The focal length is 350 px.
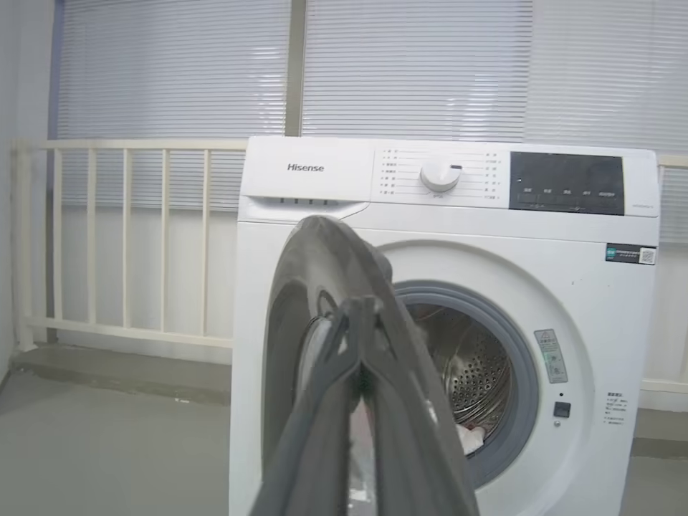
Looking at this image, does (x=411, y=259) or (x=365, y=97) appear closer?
(x=411, y=259)

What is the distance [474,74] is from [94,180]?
1.287 metres

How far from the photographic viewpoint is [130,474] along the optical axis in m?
0.877

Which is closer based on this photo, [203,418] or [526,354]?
[526,354]

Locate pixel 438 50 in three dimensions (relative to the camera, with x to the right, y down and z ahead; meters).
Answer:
(0.288, -0.639, 1.037)

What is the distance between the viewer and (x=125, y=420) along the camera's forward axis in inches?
41.89

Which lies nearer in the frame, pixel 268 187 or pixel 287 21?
pixel 268 187

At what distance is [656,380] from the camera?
1.118 meters

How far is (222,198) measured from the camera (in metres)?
1.136

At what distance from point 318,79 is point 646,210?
3.205ft

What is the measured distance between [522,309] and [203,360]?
1.141 metres

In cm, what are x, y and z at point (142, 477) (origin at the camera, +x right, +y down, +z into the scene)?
(-49.5, 54.0, 86.8)

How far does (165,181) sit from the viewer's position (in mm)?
1139

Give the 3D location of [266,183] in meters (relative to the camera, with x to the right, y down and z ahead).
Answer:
(-0.111, -0.106, 0.503)

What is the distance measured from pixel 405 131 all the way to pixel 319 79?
0.324m

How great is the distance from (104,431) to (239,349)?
0.800 m

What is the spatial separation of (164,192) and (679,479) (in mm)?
1751

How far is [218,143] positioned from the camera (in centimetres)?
109.4

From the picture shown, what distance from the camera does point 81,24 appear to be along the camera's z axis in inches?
46.93

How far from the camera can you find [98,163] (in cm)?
119.5

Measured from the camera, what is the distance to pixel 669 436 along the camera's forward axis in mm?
1006
